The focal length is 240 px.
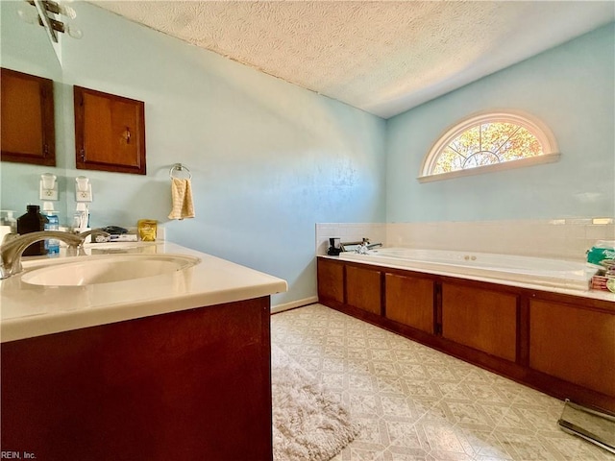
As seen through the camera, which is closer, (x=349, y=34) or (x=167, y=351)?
(x=167, y=351)

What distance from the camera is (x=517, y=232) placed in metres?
2.49

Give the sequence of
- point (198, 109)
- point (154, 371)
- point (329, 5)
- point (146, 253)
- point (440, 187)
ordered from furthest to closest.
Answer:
point (440, 187) → point (198, 109) → point (329, 5) → point (146, 253) → point (154, 371)

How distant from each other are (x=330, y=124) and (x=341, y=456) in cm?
316

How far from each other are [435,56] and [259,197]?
220 cm

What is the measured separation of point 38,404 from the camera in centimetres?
38

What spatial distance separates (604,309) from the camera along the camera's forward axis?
129cm

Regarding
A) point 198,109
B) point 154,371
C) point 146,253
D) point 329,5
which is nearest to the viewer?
point 154,371

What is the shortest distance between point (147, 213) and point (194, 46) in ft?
5.15

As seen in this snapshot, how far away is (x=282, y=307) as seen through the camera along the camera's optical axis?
9.12ft

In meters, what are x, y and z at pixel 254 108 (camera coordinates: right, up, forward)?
(-0.56, 1.29, 2.57)

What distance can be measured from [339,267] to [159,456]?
2.44m

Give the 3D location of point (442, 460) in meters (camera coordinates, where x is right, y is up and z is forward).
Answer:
(0.58, -0.98, 1.05)

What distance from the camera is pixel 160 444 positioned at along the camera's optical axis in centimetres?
48

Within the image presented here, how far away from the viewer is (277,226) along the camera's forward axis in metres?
2.75

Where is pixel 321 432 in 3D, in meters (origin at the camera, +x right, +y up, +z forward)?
(0.07, -0.97, 1.17)

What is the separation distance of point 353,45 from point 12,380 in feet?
9.21

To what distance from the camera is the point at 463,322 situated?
1812 mm

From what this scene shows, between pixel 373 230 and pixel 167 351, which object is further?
pixel 373 230

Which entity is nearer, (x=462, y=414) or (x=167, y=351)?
(x=167, y=351)

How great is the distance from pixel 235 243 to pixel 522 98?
3.24 meters

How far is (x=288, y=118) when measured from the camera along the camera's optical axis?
9.21 feet

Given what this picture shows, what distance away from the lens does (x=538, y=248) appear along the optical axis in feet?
7.72
